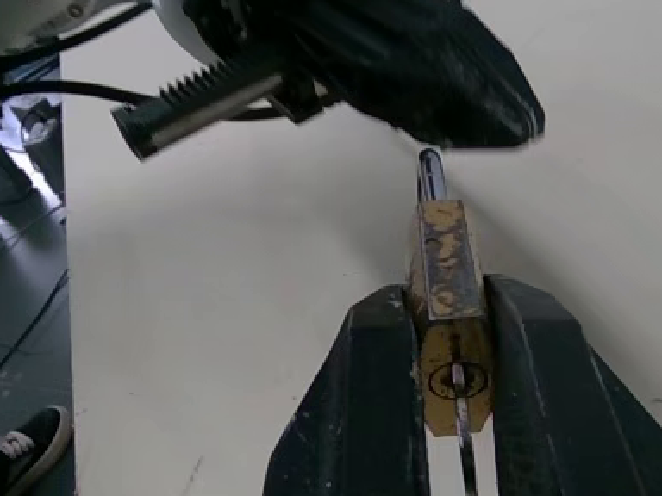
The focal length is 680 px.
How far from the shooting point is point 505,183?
289mm

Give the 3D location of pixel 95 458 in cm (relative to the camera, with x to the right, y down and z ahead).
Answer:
(-8.7, 7.9, 25.9)

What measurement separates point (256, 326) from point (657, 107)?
20.0cm

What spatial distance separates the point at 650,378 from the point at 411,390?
16.4 cm

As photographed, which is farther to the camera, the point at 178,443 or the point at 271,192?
the point at 271,192

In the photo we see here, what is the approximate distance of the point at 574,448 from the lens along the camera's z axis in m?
0.063

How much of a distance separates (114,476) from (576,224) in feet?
0.644

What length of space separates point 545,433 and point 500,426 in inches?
0.71

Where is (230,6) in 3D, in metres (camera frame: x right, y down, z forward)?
(-0.026, -0.062, 0.175)

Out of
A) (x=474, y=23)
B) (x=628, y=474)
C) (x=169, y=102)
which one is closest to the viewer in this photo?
(x=628, y=474)

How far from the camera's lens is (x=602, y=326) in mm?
224

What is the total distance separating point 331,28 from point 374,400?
103 millimetres

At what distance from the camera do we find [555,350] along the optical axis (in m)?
0.073

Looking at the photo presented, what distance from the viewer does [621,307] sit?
0.227 meters

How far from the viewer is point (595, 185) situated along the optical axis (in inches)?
10.65

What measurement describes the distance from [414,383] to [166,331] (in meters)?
0.237

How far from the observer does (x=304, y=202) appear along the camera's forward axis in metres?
0.324

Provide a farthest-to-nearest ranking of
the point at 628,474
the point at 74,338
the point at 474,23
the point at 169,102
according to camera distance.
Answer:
the point at 74,338 > the point at 169,102 > the point at 474,23 > the point at 628,474

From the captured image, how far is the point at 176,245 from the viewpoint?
33.1cm

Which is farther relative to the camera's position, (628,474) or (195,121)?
(195,121)

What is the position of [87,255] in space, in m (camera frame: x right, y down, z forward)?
(-0.122, 0.004, 0.348)

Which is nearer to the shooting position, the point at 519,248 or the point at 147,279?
the point at 519,248

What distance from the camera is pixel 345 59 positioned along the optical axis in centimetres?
14.5
